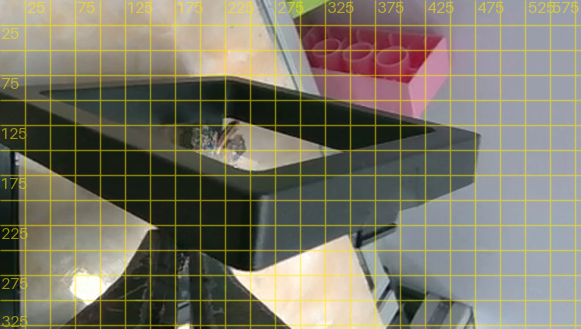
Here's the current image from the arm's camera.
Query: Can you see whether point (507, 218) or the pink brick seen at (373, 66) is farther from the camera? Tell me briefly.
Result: My answer is point (507, 218).
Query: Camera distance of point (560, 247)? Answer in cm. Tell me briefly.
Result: The depth is 32.7 cm.
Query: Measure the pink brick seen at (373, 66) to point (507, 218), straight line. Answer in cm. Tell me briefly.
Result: ~12.7 cm
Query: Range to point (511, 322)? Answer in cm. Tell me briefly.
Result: 40.8 cm or so.
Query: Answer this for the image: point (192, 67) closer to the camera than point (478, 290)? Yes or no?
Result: Yes
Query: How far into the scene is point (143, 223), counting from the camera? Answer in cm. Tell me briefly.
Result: Point (143, 223) sits about 16.0 cm away.
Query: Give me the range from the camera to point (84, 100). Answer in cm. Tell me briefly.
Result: About 12.0 cm from the camera.
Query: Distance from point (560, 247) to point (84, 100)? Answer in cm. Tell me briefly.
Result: 28.1 cm or so.
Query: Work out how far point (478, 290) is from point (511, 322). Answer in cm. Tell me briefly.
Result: 3.4 cm
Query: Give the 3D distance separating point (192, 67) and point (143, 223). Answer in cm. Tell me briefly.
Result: About 4.7 cm.
